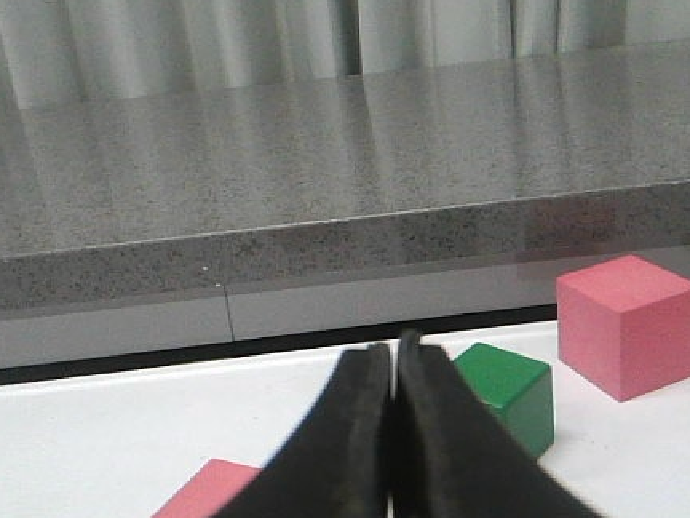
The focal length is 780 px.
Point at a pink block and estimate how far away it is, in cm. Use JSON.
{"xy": [630, 314], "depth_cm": 44.9}
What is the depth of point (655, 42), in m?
1.168
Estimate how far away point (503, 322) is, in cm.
57.2
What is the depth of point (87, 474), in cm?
45.6
